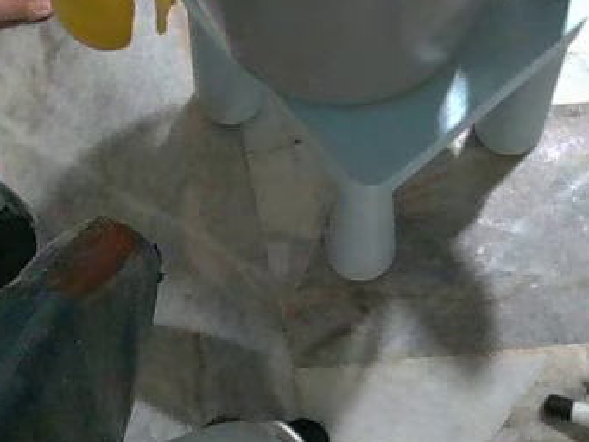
The camera sees the spot at (x=401, y=330) at a depth of 79.7 cm.
From the lens, the spot at (x=576, y=287) is about 79.6 cm away.
In this image, the depth of the spot at (x=515, y=107) is roughly 74.8 cm.
The z-distance from the camera to the spot at (x=370, y=425) is 77.4 cm.
A straight line from the spot at (x=370, y=425) to the spot at (x=415, y=2) would be 49.8 cm long.
The distance of the spot at (x=576, y=287) from the spot at (x=515, y=107) is about 22.3 cm.
The straight-line distance between the spot at (x=377, y=363) and the spot at (x=246, y=242) is 20.8 cm.
